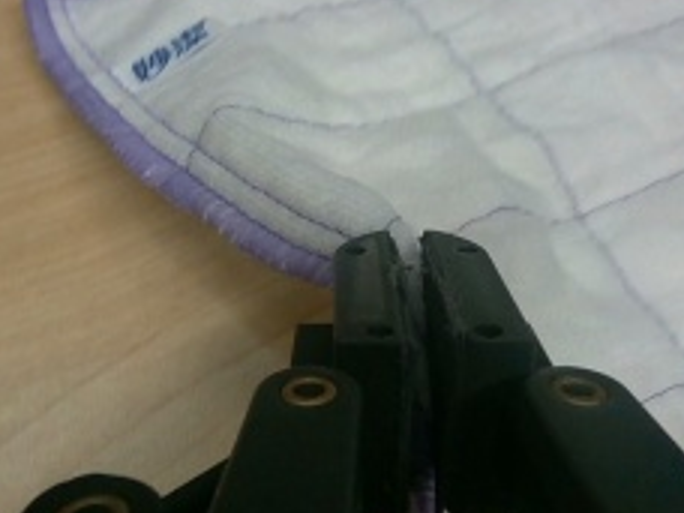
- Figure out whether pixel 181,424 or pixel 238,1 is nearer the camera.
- The closer one is pixel 181,424.
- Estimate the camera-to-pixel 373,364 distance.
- It's 7.9 centimetres away.
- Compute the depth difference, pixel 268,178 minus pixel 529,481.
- Pixel 268,178 is 6.4 centimetres farther back.
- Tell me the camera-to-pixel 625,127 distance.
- 17.3 centimetres, roughly.
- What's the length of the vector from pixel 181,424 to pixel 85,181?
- approx 6.5 centimetres
